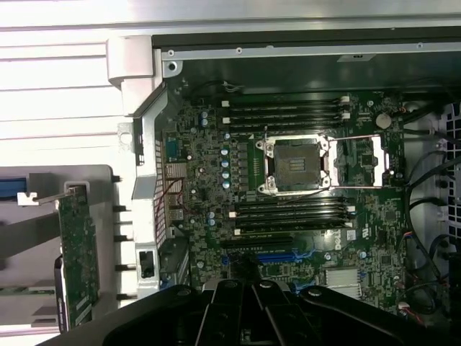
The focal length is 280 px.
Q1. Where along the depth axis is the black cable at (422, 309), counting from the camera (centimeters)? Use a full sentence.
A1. Looking through the camera, the black cable at (422, 309) is about 36.8 cm away.

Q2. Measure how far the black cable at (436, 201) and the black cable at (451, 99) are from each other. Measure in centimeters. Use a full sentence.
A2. The Euclidean distance from the black cable at (436, 201) to the black cable at (451, 99) measures 13.5 cm.

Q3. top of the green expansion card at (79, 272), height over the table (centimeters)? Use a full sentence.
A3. The top of the green expansion card at (79, 272) is 8.1 cm above the table.

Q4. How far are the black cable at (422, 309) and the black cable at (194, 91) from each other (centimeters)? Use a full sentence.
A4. In the real scene, the black cable at (422, 309) and the black cable at (194, 91) are separated by 40.2 cm, point to point.

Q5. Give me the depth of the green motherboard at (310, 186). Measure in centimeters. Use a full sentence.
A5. From the viewpoint of this photo, the green motherboard at (310, 186) is 36.0 cm away.

